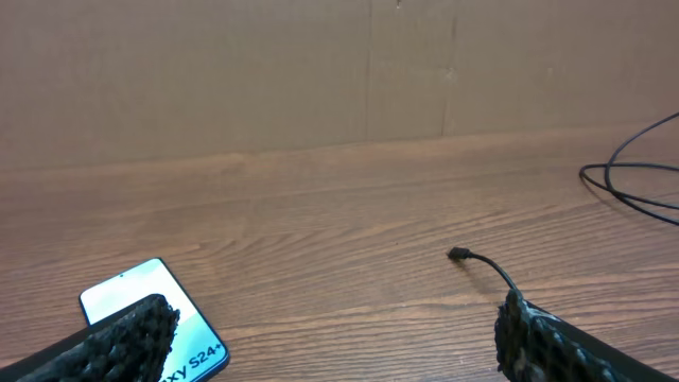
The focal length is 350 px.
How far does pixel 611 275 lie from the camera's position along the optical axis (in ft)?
1.093

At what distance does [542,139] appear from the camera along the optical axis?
2.060ft

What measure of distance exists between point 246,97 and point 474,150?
39.6 cm

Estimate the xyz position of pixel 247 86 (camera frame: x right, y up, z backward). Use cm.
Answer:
(-15.1, 17.2, -56.1)

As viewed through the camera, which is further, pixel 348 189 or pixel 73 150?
pixel 73 150

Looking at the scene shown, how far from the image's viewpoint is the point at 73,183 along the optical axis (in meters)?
0.529

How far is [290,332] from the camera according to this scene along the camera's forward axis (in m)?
0.287

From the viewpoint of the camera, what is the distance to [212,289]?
33.0cm

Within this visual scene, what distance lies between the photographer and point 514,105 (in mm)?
651

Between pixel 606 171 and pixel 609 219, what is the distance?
0.138 metres

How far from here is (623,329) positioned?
280mm

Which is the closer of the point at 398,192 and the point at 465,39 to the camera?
the point at 398,192

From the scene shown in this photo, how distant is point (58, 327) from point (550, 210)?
21.01 inches

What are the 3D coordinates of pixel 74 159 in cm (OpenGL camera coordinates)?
(-44.6, 5.4, -57.3)

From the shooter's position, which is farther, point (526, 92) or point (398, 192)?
point (526, 92)

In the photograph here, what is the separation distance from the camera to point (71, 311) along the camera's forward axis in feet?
1.020

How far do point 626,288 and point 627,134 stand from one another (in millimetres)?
469

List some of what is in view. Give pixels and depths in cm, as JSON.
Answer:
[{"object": "cardboard wall", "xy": [317, 73], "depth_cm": 56.9}]
